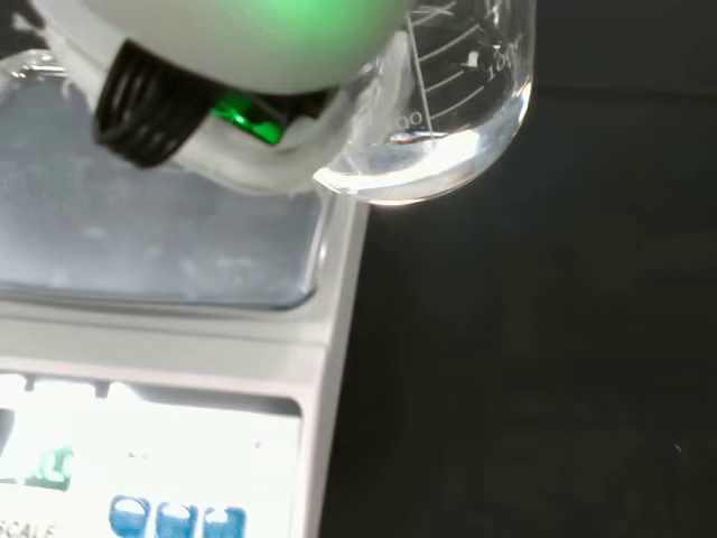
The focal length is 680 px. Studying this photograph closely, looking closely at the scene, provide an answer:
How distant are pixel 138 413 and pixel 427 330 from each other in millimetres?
125

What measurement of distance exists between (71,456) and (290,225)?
11.4 centimetres

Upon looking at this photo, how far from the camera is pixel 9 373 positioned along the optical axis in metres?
0.245

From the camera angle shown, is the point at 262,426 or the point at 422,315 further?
the point at 422,315

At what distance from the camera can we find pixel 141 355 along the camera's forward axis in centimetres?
24.9

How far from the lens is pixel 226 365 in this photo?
0.246 metres

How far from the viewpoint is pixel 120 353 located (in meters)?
0.249

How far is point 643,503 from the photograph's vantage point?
0.266m

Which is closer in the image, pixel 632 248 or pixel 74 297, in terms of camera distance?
pixel 74 297

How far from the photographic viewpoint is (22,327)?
0.843 ft

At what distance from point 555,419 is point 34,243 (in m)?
0.223

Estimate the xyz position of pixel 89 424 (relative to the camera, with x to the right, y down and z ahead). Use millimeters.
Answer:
(-93, 52, 235)

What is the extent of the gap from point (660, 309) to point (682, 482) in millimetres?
74

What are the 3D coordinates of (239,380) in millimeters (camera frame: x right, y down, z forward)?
(-43, 39, 242)

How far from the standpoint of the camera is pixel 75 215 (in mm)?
285

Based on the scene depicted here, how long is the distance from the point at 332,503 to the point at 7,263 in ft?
0.516

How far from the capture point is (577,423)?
282 mm

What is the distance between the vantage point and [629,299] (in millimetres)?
307

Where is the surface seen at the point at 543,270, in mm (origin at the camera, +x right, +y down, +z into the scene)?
(84, 0, 318)

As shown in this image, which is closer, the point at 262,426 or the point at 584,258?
the point at 262,426

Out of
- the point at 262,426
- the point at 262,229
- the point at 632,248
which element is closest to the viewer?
the point at 262,426

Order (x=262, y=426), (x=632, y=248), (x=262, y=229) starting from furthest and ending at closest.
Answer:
(x=632, y=248) → (x=262, y=229) → (x=262, y=426)

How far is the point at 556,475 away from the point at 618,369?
0.175ft
